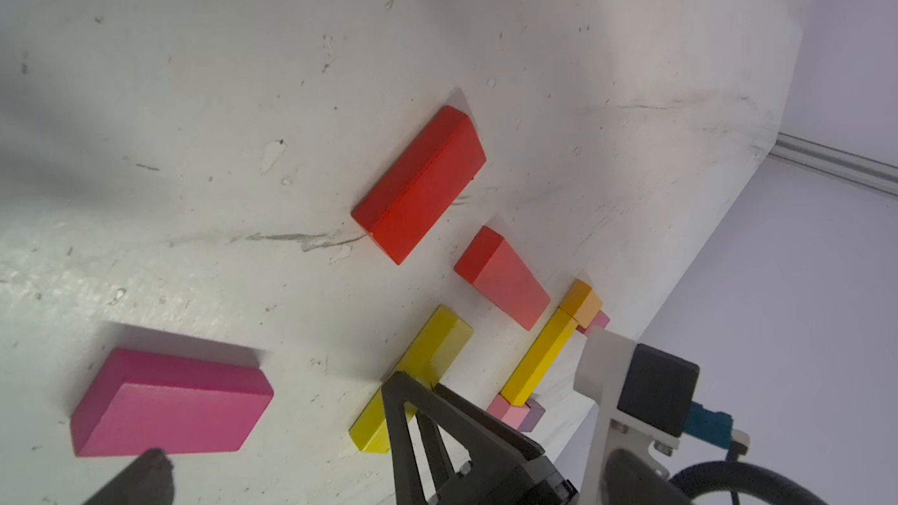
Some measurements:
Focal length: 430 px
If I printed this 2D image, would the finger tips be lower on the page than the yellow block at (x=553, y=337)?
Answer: Yes.
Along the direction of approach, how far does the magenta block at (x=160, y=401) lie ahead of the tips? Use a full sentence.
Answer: For the fingertips to be even with the magenta block at (x=160, y=401), the arm must advance 3.9 centimetres.
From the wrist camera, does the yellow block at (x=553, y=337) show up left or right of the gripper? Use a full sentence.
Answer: The yellow block at (x=553, y=337) is positioned to the gripper's right.
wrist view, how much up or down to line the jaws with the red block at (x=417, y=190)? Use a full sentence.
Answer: Looking through the wrist camera, the vertical separation between the gripper's forward line and the red block at (x=417, y=190) is 2.2 centimetres up.
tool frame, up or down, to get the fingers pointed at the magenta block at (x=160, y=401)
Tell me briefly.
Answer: It's down in the gripper's frame.
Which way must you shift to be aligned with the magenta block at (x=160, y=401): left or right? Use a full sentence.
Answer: Relative to the gripper, the magenta block at (x=160, y=401) is on the left.
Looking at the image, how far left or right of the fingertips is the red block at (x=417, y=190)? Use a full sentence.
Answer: In the left-right direction, the red block at (x=417, y=190) is displaced from the claw by 1.0 centimetres right.
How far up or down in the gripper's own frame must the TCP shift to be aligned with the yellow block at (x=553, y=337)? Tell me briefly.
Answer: Move 16.4 centimetres down.
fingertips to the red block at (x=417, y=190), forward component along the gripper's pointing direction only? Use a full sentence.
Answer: In the gripper's forward direction, the gap from the tips to the red block at (x=417, y=190) measures 10.0 centimetres.
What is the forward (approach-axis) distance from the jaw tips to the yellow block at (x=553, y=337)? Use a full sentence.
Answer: Moving straight along its axis, the tool tip reaches the level of the yellow block at (x=553, y=337) after 23.8 centimetres.
